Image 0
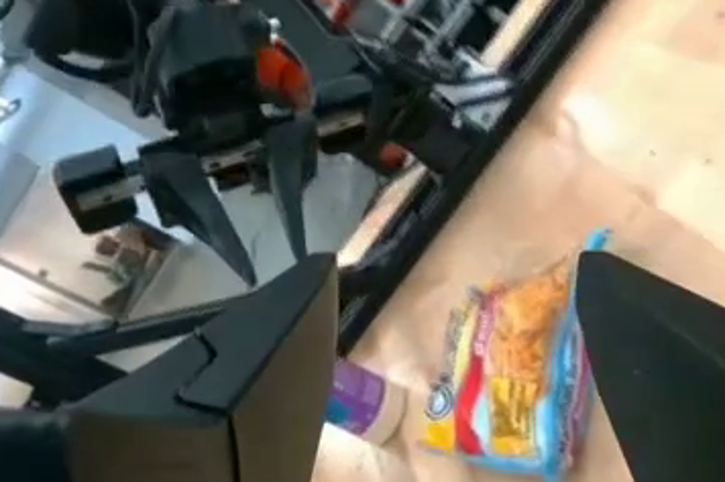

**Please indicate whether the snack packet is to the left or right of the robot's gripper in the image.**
right

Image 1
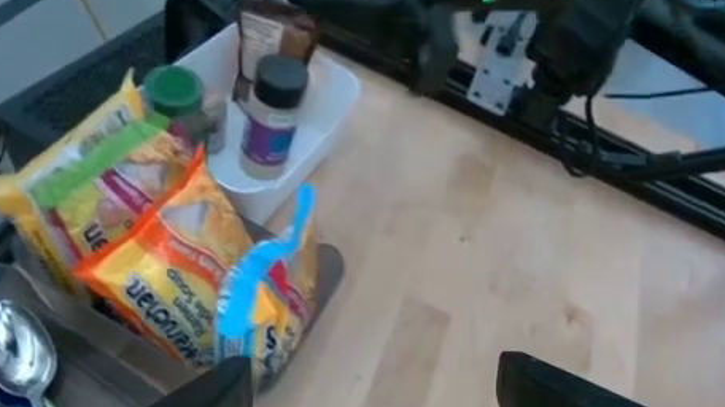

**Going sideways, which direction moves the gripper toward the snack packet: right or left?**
left

